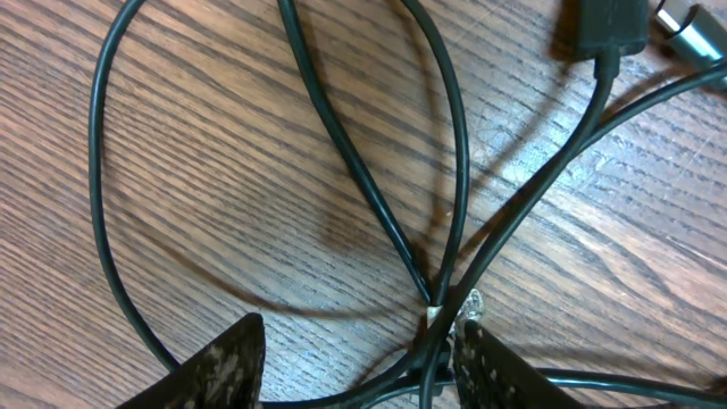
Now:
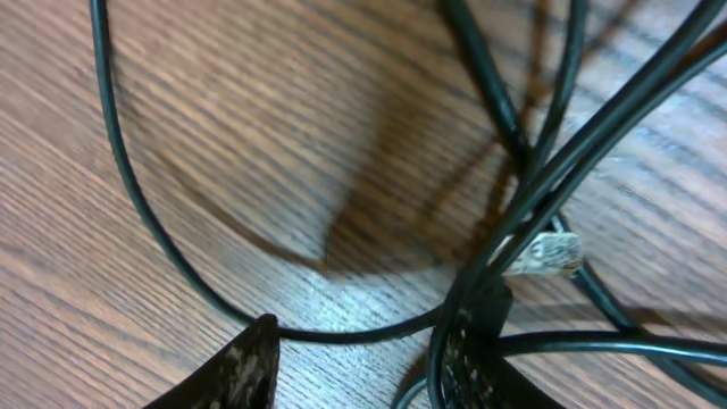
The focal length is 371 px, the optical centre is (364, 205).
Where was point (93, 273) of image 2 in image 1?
[47, 358]
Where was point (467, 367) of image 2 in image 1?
on the gripper
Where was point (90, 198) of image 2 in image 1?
[49, 290]
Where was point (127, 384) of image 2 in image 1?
out of view
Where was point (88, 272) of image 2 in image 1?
[41, 358]
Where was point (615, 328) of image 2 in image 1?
hidden
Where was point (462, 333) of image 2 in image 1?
on the gripper
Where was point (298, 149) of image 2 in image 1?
[235, 245]
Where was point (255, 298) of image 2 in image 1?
hidden
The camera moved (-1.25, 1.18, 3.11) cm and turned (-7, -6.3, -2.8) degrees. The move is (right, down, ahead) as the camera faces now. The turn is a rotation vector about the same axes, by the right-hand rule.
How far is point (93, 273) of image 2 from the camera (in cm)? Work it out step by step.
Match in image 1: (47, 358)
Lens distortion: small
Corrected for the turn = (47, 358) rotated by (7, 6.3, 2.8) degrees = (116, 285)
Disparity in x = 116 − 93 = 23 px
Pixels from centre = 116 − 364 = -248 px
Depth = (focal length × move right − pixels from centre × move ahead) ÷ disparity = (371 × (-1.25) − (-248) × 3.11) ÷ 23 = (-463.75 − (-771.28)) ÷ 23 = 307.53 ÷ 23 = 13.4 cm
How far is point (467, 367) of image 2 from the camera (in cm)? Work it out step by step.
Match in image 1: it moves with the camera, so can't triangulate
Estimated depth ≈ 7.2 cm
